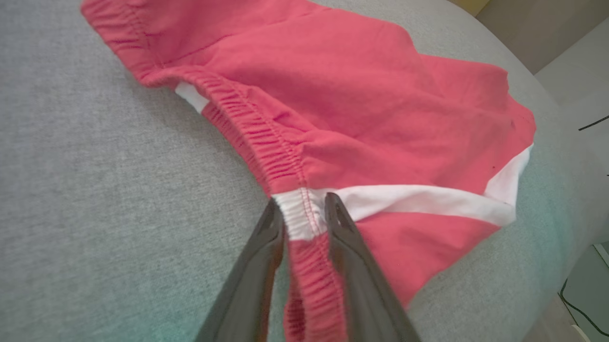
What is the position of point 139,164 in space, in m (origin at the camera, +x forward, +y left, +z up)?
(0.105, 0.076, 0.008)

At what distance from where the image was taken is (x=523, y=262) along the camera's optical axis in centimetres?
18.6

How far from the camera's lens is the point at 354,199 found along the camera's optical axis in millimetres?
112

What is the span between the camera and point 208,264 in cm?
10.0

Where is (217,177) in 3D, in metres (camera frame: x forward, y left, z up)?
(0.116, 0.043, 0.002)

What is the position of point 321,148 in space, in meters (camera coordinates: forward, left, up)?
(0.111, -0.008, 0.016)

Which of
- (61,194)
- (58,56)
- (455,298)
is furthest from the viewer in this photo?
(455,298)

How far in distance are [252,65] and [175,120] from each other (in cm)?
4.9

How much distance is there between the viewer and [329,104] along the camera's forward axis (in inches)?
4.91

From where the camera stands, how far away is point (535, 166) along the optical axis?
25.0 centimetres

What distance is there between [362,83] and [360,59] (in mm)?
19

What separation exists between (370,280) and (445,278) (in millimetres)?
115

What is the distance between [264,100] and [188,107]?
44mm

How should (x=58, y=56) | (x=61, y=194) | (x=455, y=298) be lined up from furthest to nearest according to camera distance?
(x=455, y=298) → (x=58, y=56) → (x=61, y=194)

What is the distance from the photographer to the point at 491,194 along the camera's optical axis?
0.15 metres

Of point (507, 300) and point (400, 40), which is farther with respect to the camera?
point (507, 300)

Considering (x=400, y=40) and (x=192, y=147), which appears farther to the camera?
(x=400, y=40)

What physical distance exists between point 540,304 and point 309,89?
25.0cm

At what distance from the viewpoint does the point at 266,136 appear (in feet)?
0.35

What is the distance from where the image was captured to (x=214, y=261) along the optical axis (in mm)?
102

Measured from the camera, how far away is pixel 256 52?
0.12 metres

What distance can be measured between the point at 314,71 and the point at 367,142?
0.158 feet
